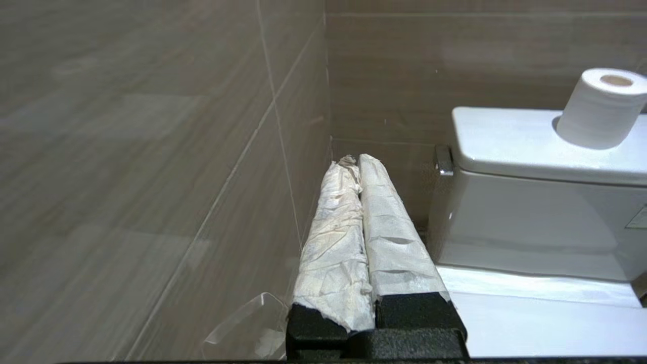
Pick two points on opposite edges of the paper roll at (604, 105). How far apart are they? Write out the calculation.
Physical size ≈ 13.4 cm
Edge pixels: (583, 147), (624, 70)
Apparent size = √((624 - 583)² + (147 - 70)²) = 87 px
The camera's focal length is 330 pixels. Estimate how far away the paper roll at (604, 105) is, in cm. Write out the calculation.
Distance from the camera = focal length · physical size / apparent size = 330 · 13.4 / 87 = 50.8 cm
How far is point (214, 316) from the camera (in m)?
0.31
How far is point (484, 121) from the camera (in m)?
0.63
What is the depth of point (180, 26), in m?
0.23
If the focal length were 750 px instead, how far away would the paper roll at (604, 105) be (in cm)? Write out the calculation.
Distance from the camera = focal length · physical size / apparent size = 750 · 13.4 / 87 = 115.5 cm
